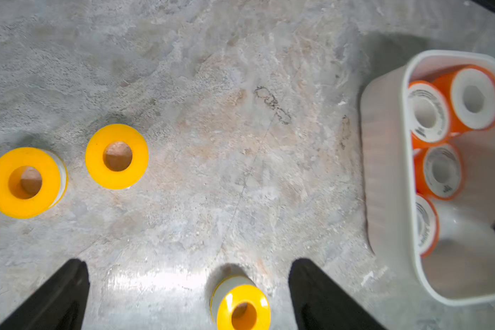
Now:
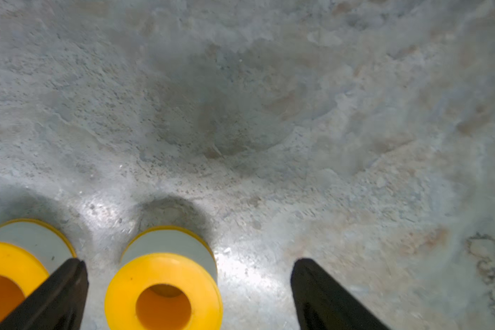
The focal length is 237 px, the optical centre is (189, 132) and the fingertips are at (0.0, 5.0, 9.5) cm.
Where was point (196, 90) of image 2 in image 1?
[107, 56]
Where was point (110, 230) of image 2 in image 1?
[81, 141]
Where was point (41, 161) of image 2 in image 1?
[32, 114]
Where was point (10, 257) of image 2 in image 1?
[28, 153]
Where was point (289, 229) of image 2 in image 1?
[174, 111]
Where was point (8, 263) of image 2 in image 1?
[28, 157]
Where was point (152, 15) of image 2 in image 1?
[77, 28]
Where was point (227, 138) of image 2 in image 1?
[129, 74]
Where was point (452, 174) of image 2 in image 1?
[235, 64]
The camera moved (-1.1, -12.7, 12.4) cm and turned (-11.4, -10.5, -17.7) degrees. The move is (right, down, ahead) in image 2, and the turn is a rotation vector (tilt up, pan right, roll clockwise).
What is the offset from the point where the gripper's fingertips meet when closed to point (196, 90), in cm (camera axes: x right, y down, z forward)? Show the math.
In image 1: (107, 56)
Lens distortion: small, but non-square pixels can throw off triangulation
Depth by eye ~ 13.1 cm
Right of the camera = (x - centre x) * depth / focal length = (196 - 189) * 13.1 / 237 = 0.4 cm
Down from the camera = (y - centre y) * depth / focal length = (90 - 132) * 13.1 / 237 = -2.3 cm
Offset = (right, down, depth) - fingertips = (0.4, -2.3, 13.1) - (0.0, 5.0, 9.5) = (0.4, -7.3, 3.6) cm
Between the fingers? no
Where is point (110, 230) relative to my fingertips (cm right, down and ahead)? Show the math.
In image 1: (81, 141)
Lens distortion: small
Without the rotation = (81, 141) rotated by (11.4, 10.5, 17.7) degrees = (137, 69)
Disparity in y = 69 - 230 = -161 px
Pixels from centre = 69 - 132 = -63 px
Depth = (focal length * move down - pixels from centre * move ahead) / disparity = (237 * (-12.7) - (-63) * 12.4) / (-161) = (-3009.9 - (-781.2)) / (-161) = -2228.7 / (-161) = 13.8 cm
Right of the camera ~ -4.6 cm
Down from the camera ~ 5.4 cm
Offset = (right, down, depth) - fingertips = (-4.6, 5.4, 13.8) - (0.0, 5.0, 9.5) = (-4.6, 0.4, 4.3) cm
Between the fingers? no
